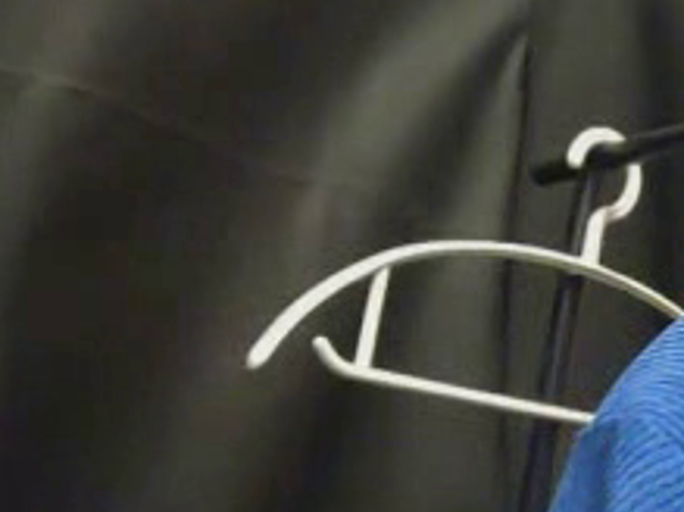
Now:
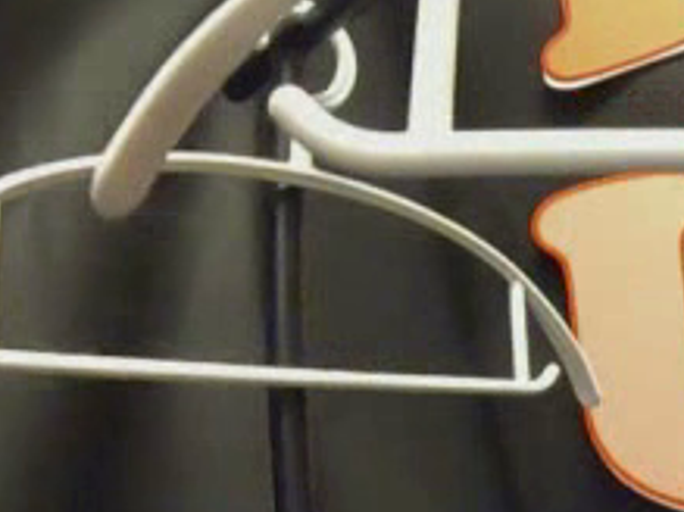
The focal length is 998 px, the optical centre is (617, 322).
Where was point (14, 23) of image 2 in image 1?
[336, 40]
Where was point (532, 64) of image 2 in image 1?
out of view
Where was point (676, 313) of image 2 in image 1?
out of view
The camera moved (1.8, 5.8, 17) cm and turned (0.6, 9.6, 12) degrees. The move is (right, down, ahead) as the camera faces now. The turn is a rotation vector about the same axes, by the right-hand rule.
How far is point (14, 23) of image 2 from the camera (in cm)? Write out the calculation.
Same point in image 1: (336, 40)
Lens distortion: too large to triangulate
Depth by eye ≈ 69.3 cm
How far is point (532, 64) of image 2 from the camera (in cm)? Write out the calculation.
Same point in image 1: out of view, so can't triangulate
Depth by eye ≈ 83.9 cm
